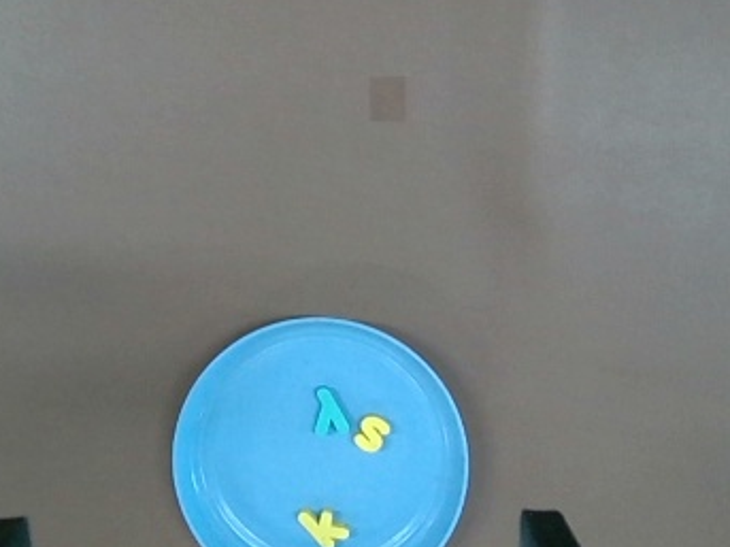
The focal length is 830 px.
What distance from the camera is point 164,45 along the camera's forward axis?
21.51 inches

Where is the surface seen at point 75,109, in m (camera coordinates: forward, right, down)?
(0.553, -0.199, -0.113)

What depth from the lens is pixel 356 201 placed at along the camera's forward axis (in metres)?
0.558

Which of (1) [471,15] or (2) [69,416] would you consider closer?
(1) [471,15]

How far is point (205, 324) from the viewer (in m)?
0.571

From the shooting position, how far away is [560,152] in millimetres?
551

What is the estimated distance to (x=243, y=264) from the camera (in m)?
0.565

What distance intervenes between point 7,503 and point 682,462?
18.58 inches

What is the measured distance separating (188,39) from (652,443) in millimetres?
418

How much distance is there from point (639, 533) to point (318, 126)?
1.161ft

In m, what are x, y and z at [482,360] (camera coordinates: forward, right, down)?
(0.570, 0.079, 0.058)

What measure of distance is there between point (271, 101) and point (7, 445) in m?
0.308

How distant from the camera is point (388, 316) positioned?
1.862 feet

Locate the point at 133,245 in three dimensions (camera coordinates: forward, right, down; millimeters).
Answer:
(565, -161, -20)

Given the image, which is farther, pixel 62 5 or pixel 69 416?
pixel 69 416

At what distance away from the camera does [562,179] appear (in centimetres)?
55.4

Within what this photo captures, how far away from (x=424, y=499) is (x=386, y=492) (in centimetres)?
2.6

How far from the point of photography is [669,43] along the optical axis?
1.773 ft

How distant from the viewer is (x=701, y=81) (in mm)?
543

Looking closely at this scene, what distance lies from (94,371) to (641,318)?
14.86 inches
